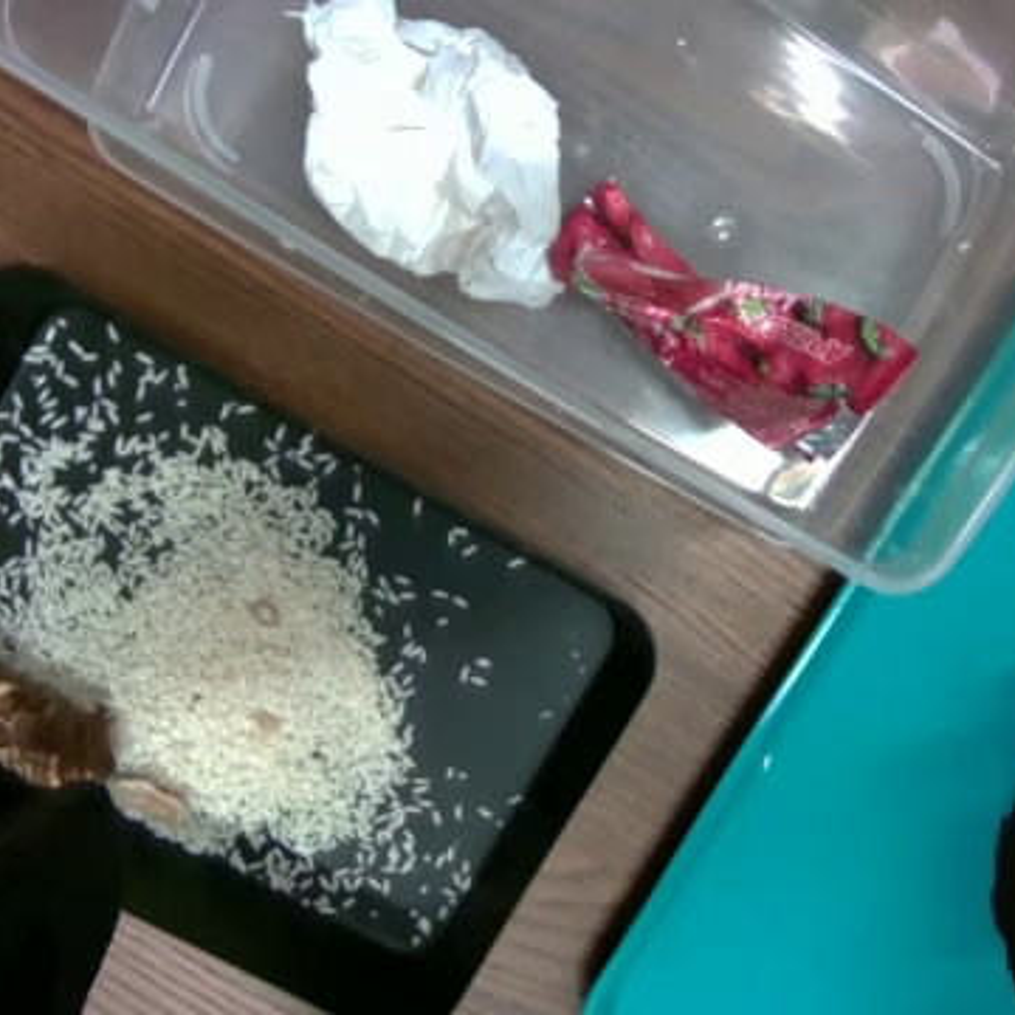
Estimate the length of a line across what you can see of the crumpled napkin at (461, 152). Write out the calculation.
True span ≈ 8.5 cm
Edge pixels: (305, 155), (559, 151)
Span in the image = √((559 - 305)² + (155 - 151)²) = 254 px
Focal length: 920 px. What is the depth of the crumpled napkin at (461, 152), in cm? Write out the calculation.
Distance = focal length × true span / span in the image = 920 × 8.5 / 254 = 30.8 cm
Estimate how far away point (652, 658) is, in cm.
36.3
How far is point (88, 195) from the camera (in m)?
0.336
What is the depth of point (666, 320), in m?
0.317
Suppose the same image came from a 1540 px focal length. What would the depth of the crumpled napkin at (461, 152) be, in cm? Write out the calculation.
Distance = focal length × true span / span in the image = 1540 × 8.5 / 254 = 51.5 cm
